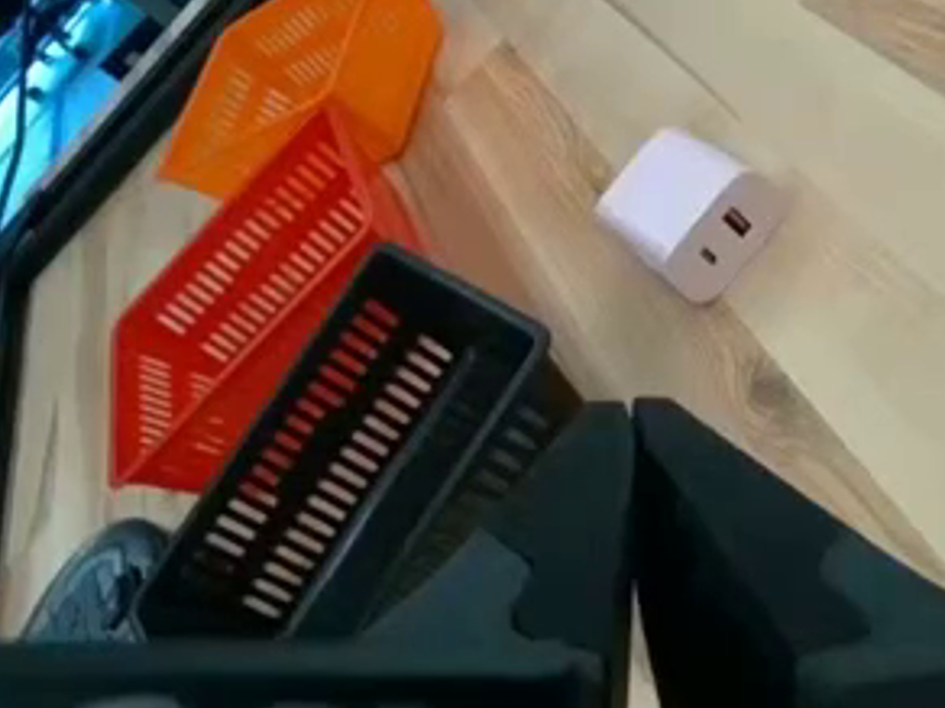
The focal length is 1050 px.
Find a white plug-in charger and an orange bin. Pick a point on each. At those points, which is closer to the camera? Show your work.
White plug-in charger: pixel (687, 205), depth ~ 31.4 cm
Orange bin: pixel (279, 46), depth ~ 60.7 cm
Compare the depths: 31.4 < 60.7
Closer to the camera: white plug-in charger
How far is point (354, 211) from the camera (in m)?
0.480
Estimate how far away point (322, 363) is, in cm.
35.8
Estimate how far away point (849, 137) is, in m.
0.322
